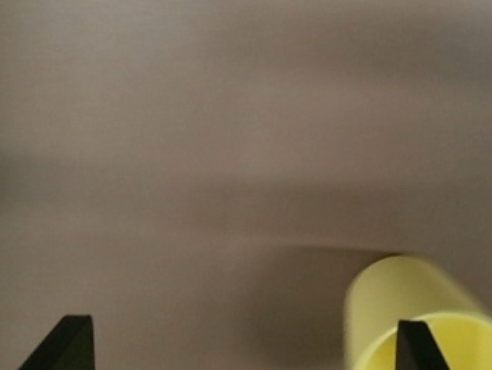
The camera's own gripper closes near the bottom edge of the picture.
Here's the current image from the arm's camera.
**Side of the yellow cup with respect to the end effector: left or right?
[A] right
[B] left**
[A] right

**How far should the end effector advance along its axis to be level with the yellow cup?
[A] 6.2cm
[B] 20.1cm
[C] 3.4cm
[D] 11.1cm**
[D] 11.1cm

